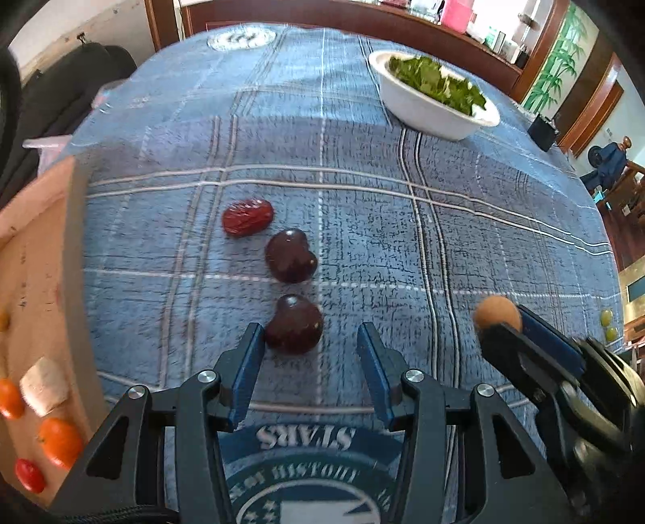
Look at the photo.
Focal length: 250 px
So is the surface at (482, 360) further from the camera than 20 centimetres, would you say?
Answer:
No
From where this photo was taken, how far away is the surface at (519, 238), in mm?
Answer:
About 171 millimetres
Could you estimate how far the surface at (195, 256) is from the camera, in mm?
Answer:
About 141 millimetres
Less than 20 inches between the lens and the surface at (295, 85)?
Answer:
Yes
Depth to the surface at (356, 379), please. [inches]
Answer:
About 4.7 inches
